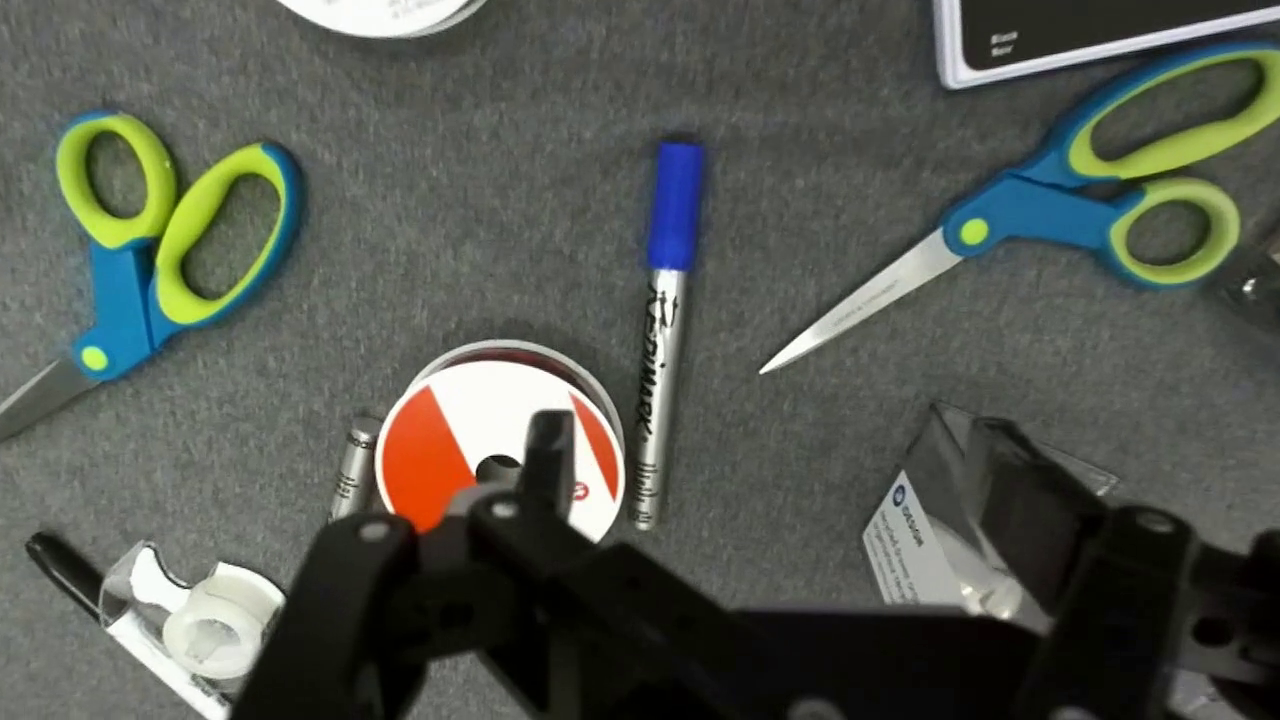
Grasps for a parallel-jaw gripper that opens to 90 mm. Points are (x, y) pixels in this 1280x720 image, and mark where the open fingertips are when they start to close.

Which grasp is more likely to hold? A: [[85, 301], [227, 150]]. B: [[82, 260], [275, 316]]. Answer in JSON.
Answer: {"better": "B", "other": "slips"}

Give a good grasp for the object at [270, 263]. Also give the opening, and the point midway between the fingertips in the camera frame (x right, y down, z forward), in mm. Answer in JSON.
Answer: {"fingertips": [[54, 132], [246, 318]], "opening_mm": 90, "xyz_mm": [-185, -51, 280]}

